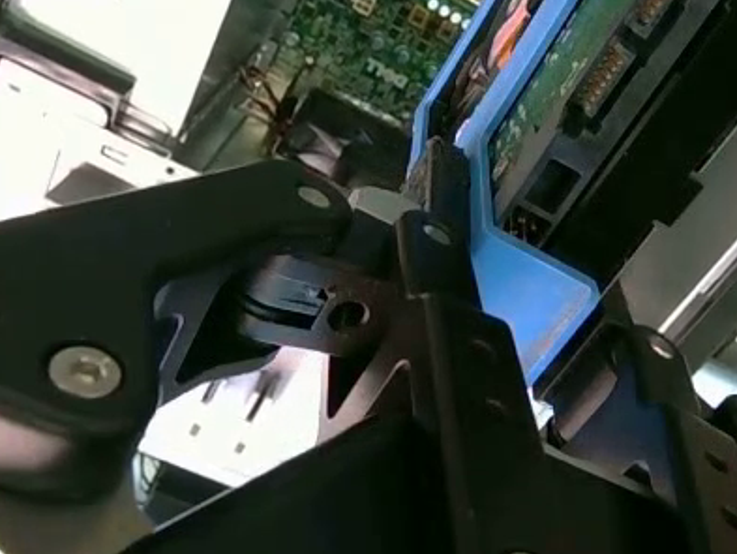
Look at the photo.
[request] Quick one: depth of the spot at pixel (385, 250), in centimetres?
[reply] around 11.8 centimetres
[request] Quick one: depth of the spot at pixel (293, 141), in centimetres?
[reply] around 36.8 centimetres
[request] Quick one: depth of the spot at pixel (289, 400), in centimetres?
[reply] around 60.6 centimetres
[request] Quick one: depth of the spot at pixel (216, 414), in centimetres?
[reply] around 62.4 centimetres
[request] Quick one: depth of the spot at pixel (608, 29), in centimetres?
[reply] around 12.6 centimetres
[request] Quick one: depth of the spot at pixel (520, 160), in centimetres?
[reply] around 14.4 centimetres
